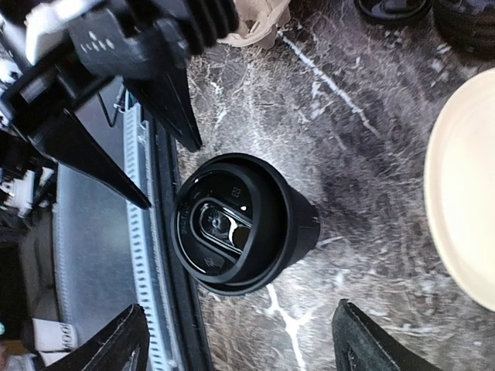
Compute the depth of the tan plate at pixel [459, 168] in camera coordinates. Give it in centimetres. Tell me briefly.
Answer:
16.5 cm, roughly.
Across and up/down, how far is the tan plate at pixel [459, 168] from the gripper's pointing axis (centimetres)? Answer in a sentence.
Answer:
Shift 17.9 cm to the right and 2.9 cm up.
